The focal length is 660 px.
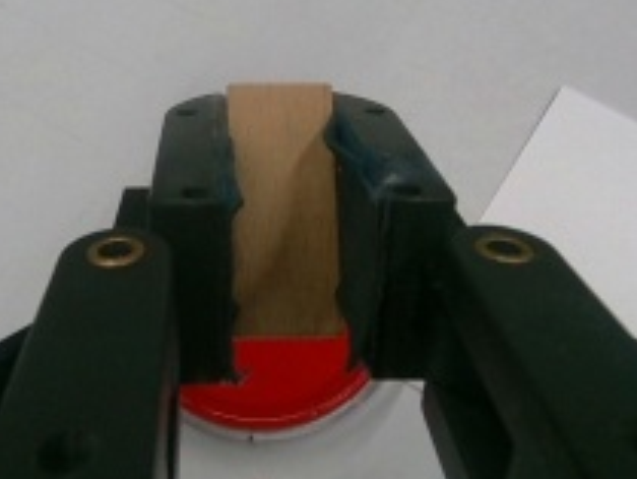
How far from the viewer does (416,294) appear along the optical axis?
0.089m

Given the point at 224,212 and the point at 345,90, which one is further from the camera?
the point at 345,90

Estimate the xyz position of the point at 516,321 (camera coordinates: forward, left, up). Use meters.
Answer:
(0.070, -0.020, -0.008)

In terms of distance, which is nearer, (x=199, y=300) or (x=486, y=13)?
(x=199, y=300)

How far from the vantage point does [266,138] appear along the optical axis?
0.339 feet

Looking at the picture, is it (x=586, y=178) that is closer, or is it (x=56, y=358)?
(x=56, y=358)

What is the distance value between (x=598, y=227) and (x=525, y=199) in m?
0.021

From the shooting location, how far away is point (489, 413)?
7.8cm

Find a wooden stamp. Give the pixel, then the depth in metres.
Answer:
(281,208), 0.103 metres

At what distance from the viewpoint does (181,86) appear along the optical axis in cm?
21.4

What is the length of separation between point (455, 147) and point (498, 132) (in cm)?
1.5

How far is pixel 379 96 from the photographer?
21.5 centimetres

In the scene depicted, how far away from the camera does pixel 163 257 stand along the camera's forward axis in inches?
2.95

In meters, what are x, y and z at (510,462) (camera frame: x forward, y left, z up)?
(0.074, -0.020, -0.023)

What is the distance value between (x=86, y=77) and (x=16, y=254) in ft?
0.212

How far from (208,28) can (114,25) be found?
0.111ft

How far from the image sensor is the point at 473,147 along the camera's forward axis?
0.688 feet

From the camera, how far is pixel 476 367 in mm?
77
